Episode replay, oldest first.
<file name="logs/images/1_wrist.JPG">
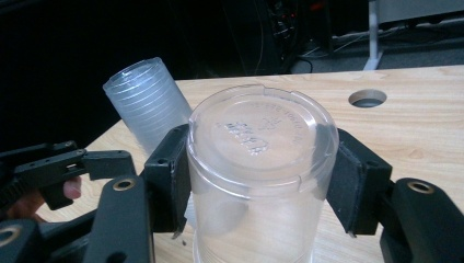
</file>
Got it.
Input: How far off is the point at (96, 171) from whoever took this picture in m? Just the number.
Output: 0.199
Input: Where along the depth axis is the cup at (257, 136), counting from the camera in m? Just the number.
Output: 0.083
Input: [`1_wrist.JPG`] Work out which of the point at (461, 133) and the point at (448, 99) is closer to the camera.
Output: point at (461, 133)
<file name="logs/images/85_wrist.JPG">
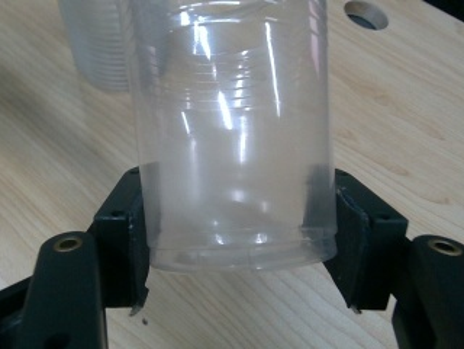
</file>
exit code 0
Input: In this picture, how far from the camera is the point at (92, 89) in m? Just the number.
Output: 0.226
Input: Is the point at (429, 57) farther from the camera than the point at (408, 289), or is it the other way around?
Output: point at (429, 57)
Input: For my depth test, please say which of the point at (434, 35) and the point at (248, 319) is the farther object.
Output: point at (434, 35)
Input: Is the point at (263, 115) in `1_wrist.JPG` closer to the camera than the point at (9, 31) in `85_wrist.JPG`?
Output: Yep.
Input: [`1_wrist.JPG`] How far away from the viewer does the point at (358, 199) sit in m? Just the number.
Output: 0.073
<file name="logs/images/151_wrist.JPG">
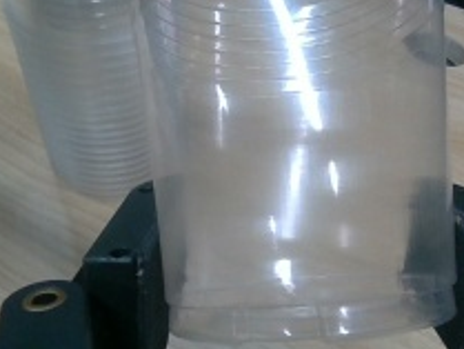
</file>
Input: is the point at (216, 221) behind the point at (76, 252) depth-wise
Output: Nope.
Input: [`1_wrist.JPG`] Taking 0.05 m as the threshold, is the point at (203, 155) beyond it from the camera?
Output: Yep.
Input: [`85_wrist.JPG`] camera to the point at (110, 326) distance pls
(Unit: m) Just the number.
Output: 0.158
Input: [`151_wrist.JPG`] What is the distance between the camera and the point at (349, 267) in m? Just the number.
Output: 0.073
